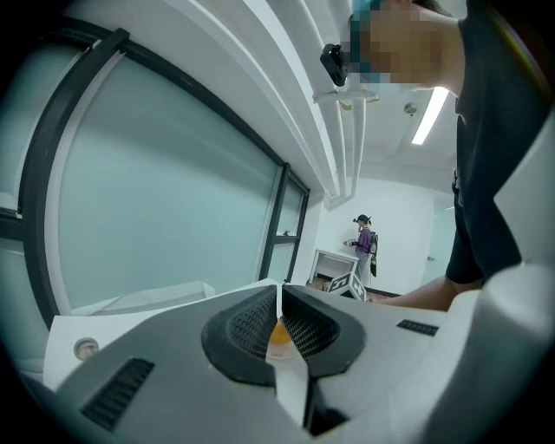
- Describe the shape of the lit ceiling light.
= The lit ceiling light is a long, narrow strip.
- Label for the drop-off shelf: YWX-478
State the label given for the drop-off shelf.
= The drop-off shelf is labelled YWX-478.
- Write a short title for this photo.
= Gripper View of a White Room
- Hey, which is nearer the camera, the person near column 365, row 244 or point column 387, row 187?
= person near column 365, row 244
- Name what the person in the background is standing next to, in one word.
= Table
